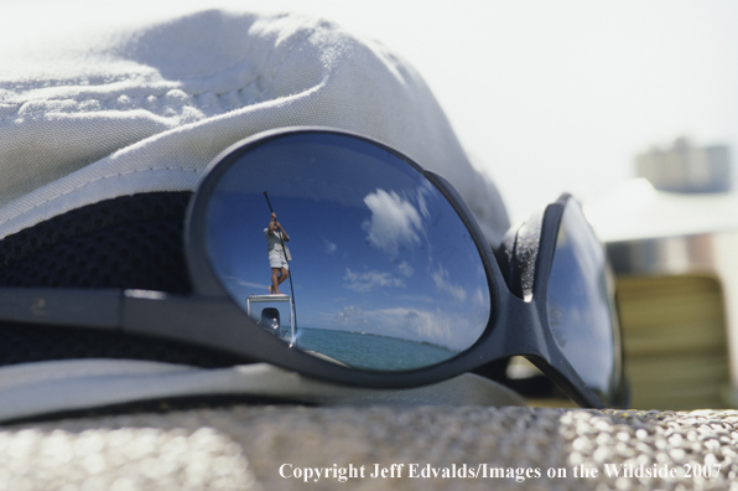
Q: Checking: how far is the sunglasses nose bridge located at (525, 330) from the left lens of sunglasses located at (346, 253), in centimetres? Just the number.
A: 4.6
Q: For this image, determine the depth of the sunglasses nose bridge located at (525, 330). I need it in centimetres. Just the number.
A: 16.0
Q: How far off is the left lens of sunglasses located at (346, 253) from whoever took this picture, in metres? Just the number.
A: 0.143
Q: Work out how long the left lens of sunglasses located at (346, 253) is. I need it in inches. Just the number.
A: 2.4
